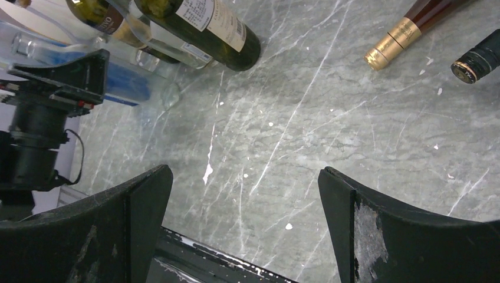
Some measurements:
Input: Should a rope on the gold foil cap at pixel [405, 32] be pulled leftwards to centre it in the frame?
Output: yes
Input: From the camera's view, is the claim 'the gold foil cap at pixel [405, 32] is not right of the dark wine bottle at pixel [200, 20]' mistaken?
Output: yes
